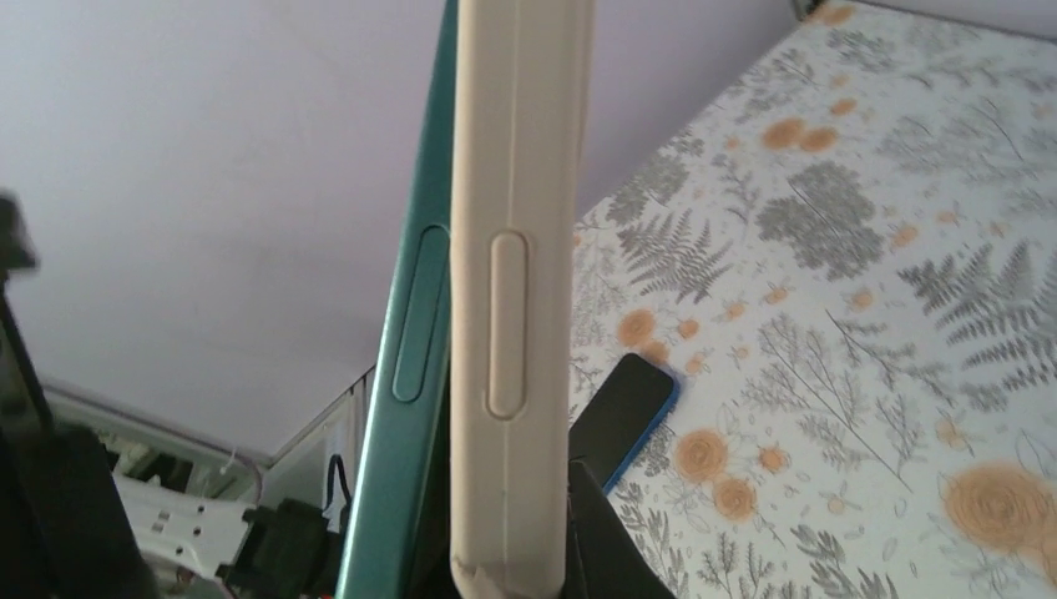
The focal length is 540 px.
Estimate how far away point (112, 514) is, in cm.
16.6
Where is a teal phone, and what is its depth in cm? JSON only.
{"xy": [416, 331], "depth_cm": 6.8}
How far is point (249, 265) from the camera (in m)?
0.66
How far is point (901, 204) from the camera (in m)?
0.40
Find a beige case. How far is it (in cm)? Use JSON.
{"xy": [522, 68], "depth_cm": 4.9}
